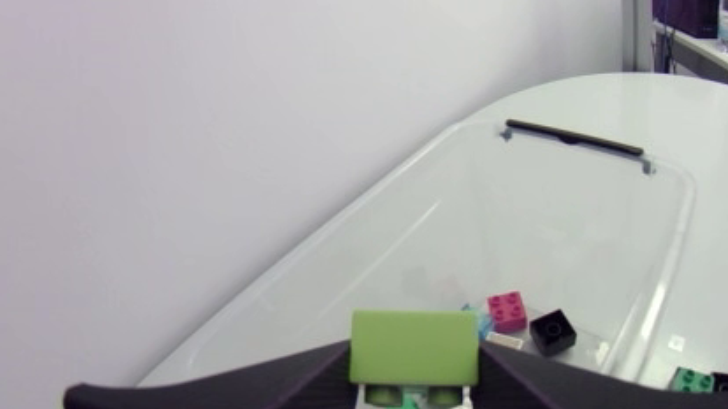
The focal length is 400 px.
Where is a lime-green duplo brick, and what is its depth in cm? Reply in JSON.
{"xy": [414, 346], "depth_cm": 9.1}
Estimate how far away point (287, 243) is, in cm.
52.8
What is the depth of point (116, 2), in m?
0.258
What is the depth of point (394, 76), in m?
0.568
